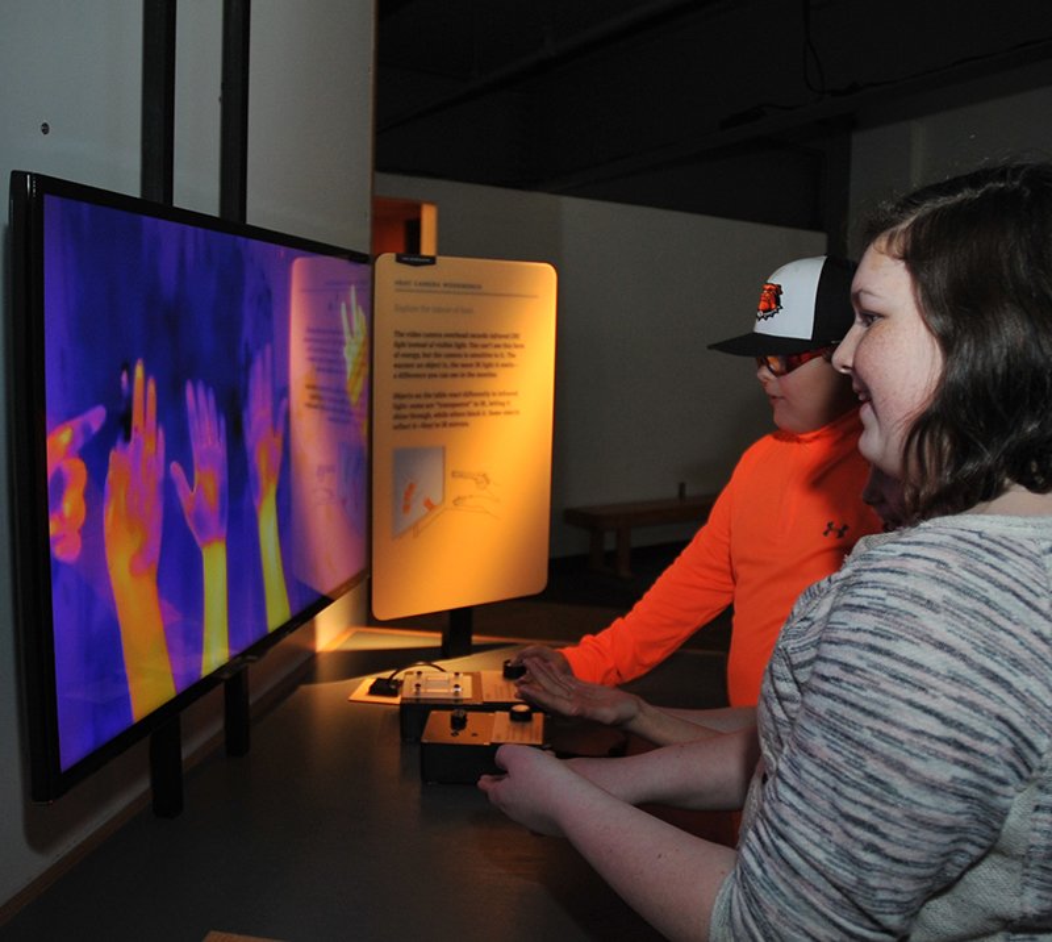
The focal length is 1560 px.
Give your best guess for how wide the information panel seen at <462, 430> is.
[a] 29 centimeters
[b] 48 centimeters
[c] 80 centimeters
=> a
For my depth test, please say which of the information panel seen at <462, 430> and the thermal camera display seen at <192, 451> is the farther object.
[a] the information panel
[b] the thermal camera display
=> a
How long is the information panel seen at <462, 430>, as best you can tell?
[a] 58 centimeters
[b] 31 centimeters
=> a
